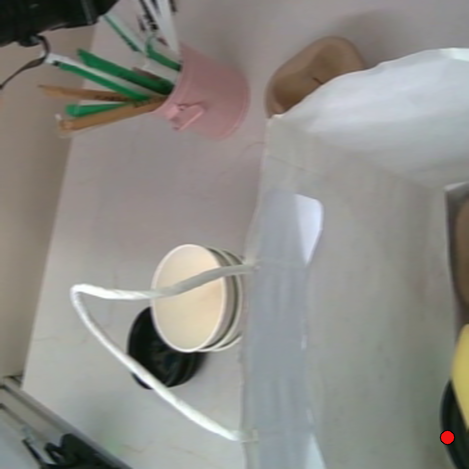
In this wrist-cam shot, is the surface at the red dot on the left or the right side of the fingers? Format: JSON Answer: {"estimate": "right"}
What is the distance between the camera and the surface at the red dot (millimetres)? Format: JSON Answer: {"estimate_mm": 286}
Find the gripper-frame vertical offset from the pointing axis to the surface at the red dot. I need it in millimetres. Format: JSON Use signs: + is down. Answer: {"down_mm": 194}
